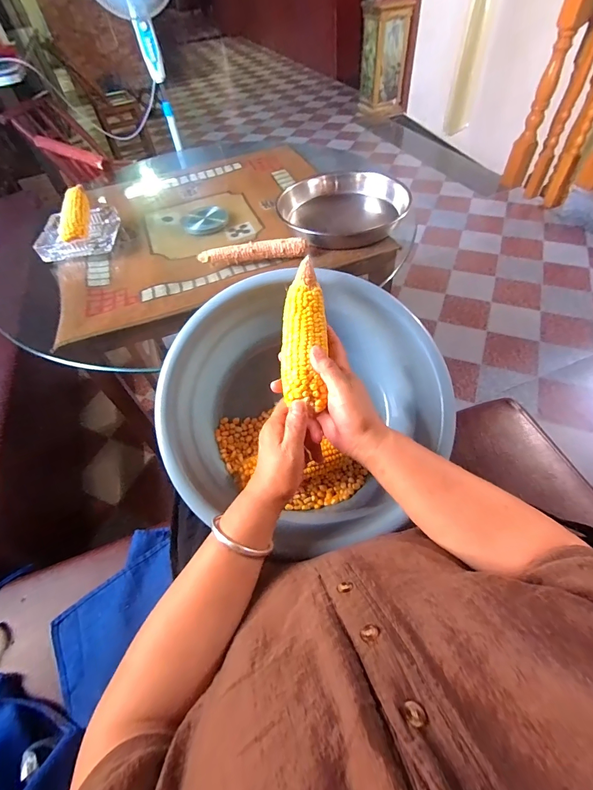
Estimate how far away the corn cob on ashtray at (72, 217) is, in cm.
76.9
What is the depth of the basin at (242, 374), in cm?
49.3
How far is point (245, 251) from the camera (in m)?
0.686
